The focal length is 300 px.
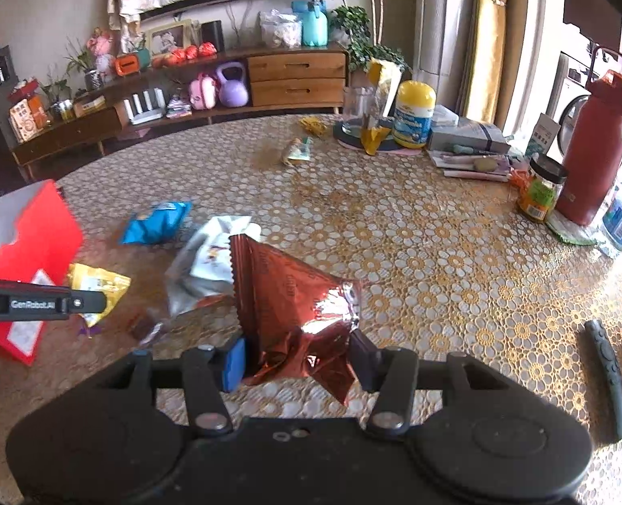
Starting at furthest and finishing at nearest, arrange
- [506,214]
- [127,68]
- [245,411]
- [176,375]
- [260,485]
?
[127,68]
[506,214]
[245,411]
[176,375]
[260,485]

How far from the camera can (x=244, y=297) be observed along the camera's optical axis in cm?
12.9

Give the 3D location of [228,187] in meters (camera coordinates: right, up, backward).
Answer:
(-0.113, 0.090, -0.395)

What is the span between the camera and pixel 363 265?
0.970 ft

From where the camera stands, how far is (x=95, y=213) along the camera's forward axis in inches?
14.84

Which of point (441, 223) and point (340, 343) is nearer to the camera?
point (340, 343)

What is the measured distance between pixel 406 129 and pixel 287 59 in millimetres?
1183

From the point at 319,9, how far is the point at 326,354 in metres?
1.657

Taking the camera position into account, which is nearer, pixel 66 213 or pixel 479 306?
pixel 479 306

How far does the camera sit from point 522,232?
330 mm

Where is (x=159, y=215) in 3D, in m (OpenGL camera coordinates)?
(-0.169, 0.043, -0.306)

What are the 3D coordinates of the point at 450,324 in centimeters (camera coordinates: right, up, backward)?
(12.8, -6.4, -24.7)

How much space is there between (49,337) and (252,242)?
298 millimetres

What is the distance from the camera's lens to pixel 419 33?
1202 mm

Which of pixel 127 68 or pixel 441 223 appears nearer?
pixel 441 223

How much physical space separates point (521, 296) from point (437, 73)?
1.464m

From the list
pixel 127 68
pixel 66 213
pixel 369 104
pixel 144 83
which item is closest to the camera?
pixel 66 213

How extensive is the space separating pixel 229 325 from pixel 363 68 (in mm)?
1481

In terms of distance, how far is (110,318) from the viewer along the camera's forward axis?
25.2 centimetres

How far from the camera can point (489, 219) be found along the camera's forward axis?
34.5 centimetres

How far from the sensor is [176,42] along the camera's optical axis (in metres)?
1.370

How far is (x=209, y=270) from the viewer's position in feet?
0.738

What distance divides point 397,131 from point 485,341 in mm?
352
